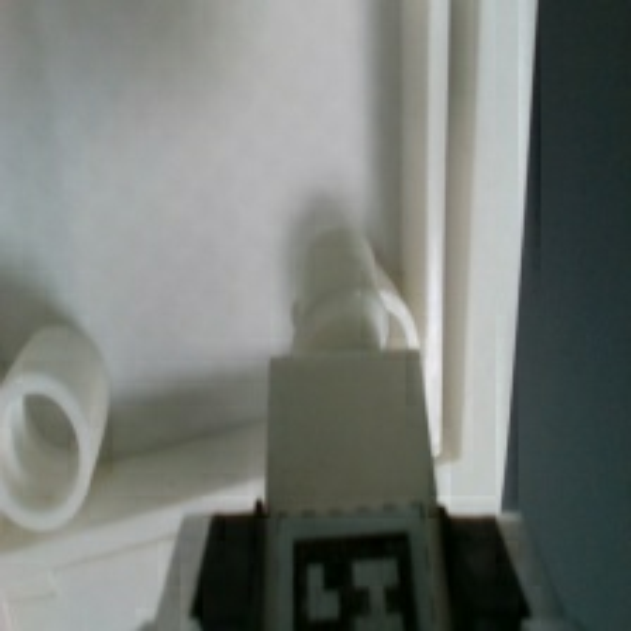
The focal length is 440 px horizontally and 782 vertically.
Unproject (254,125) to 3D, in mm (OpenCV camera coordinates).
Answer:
(-24, -38, 161)

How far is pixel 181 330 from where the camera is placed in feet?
0.555

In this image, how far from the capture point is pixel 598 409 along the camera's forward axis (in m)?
0.221

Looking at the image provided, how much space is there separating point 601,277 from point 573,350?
0.022 meters

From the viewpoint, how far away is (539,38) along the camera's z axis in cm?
17.8

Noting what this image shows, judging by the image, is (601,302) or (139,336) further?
(601,302)

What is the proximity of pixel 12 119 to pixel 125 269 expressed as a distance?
4.3 cm

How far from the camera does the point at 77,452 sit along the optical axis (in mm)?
157

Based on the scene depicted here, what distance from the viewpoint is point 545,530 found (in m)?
0.230

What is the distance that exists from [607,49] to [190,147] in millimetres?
169

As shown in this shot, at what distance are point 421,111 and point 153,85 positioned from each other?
0.095m

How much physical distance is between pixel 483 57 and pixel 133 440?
0.149 meters

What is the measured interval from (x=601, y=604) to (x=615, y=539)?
2.4 cm

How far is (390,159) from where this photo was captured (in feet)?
0.567

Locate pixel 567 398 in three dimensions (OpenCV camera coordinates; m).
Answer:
(0.120, 0.024, 0.216)

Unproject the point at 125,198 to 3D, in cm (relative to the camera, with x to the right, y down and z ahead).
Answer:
(-6.8, -2.2, 15.7)

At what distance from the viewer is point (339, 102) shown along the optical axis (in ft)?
0.542

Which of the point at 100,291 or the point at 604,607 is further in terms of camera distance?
the point at 604,607

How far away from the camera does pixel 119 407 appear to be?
16.9 cm

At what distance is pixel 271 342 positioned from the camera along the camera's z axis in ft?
0.580

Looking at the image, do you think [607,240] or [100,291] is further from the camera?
[607,240]

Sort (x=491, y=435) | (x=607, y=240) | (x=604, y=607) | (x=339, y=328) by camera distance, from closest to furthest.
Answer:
(x=339, y=328)
(x=491, y=435)
(x=607, y=240)
(x=604, y=607)

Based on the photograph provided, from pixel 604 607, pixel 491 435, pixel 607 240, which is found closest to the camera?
pixel 491 435
